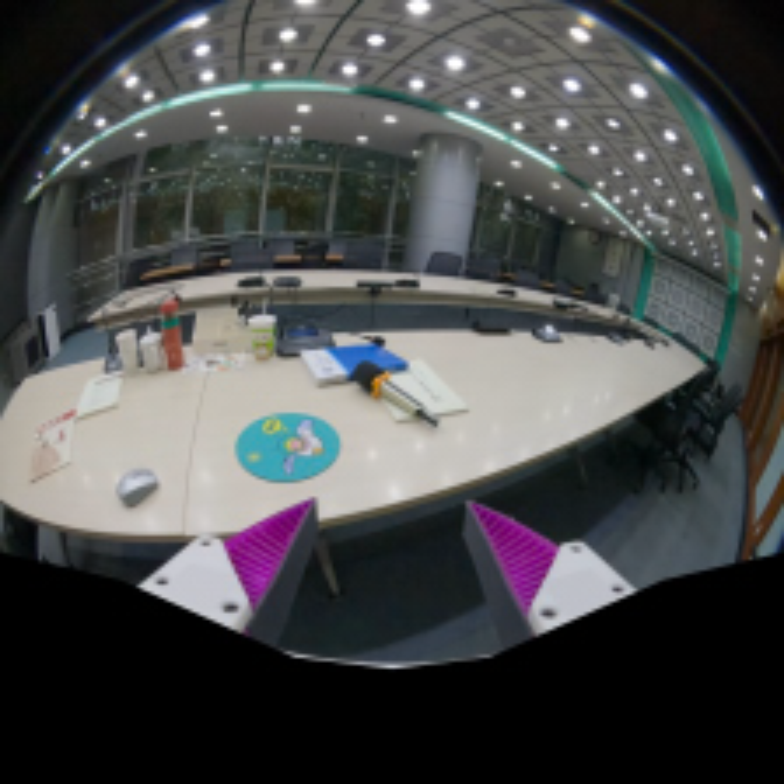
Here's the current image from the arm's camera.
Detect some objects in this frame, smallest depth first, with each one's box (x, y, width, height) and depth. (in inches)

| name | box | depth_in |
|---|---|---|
| round teal mouse pad | [234, 413, 106, 70] | 23.3 |
| red bottle | [161, 298, 25, 73] | 28.5 |
| white bottle | [140, 329, 24, 45] | 28.8 |
| white bottle | [248, 315, 28, 45] | 33.9 |
| white paper card | [385, 360, 84, 60] | 35.7 |
| blue folder | [329, 346, 81, 28] | 38.1 |
| black office chair | [231, 238, 42, 35] | 102.5 |
| black office chair | [301, 242, 28, 28] | 123.1 |
| black office chair | [172, 242, 28, 28] | 136.4 |
| black office chair | [343, 238, 42, 32] | 147.6 |
| black office chair | [424, 252, 38, 24] | 150.6 |
| black office chair | [514, 270, 28, 20] | 152.7 |
| black office chair | [466, 252, 34, 28] | 168.6 |
| black office chair | [266, 238, 35, 28] | 172.5 |

